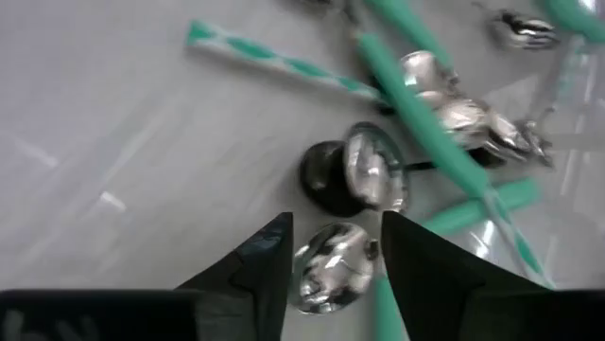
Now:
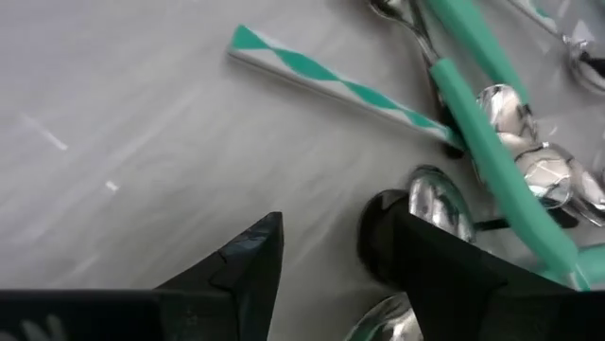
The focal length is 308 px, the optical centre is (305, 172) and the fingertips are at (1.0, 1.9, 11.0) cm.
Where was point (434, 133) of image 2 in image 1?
[364, 93]
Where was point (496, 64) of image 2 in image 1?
[416, 34]
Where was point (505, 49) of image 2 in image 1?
[428, 19]
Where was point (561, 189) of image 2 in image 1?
[480, 134]
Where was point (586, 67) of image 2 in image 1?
[505, 27]
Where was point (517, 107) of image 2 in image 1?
[437, 69]
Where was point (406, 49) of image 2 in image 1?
[338, 28]
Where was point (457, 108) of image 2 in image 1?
[380, 71]
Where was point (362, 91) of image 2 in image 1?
[301, 65]
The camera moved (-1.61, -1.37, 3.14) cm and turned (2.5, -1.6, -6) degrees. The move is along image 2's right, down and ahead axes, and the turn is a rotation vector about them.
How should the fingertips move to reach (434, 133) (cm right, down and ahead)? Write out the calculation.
In image 1: (364, 93)
Lens distortion: small
Corrected for the turn = (364, 93) rotated by (-2.5, 1.6, 6) degrees = (380, 114)
Disparity in x = 380 − 434 = -54 px
Pixels from centre = 380 − 305 = 75 px
Depth = (focal length × move right − pixels from centre × move ahead) / disparity = (308 × (-1.61) − 75 × 3.14) / (-54) = (-495.88 − 235.5) / (-54) = -731.38 / (-54) = 13.5 cm
Right of the camera = (x − centre x) × depth / focal length = (434 − 305) × 13.5 / 308 = 5.7 cm
Down from the camera = (y − centre y) × depth / focal length = (133 − 172) × 13.5 / 308 = -1.7 cm
From the fingertips = (right, down, depth) − fingertips = (5.7, -1.7, 13.5) − (1.0, 1.9, 11.0) = (4.7, -3.6, 2.5) cm
Between the fingers? no
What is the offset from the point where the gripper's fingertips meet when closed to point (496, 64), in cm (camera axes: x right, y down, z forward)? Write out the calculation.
In image 1: (416, 34)
Lens distortion: small
Corrected for the turn = (416, 34) rotated by (-2.5, 1.6, 6) degrees = (437, 61)
Disparity in x = 437 − 496 = -59 px
Pixels from centre = 437 − 305 = 132 px
Depth = (focal length × move right − pixels from centre × move ahead) / disparity = (308 × (-1.61) − 132 × 3.14) / (-59) = (-495.88 − 414.48) / (-59) = -910.36 / (-59) = 15.4 cm
Right of the camera ≈ 9.7 cm
Down from the camera ≈ -5.5 cm
From the fingertips = (right, down, depth) − fingertips = (9.7, -5.5, 15.4) − (1.0, 1.9, 11.0) = (8.7, -7.4, 4.4) cm
Between the fingers? no
